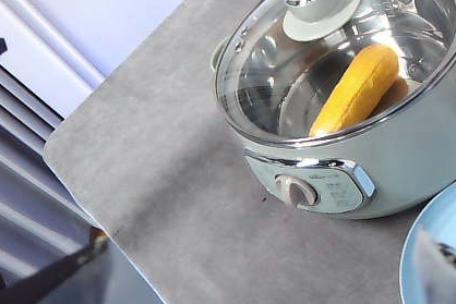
[request] Scanning the photo from top to bottom, do you reach the corn before the steamer?
[reply] Yes
[request] On a round trip from its current spot to the corn and back, does the gripper's return leg head left in the camera view?
[reply] Yes
[request] Relative to the steamer, does the gripper go toward or away from it when sliding slightly right in the camera's view?
[reply] Toward
[request] Which way, right or left, should you tell someone standing in front of the camera and facing it to turn so the corn is straight ahead?
[reply] Left
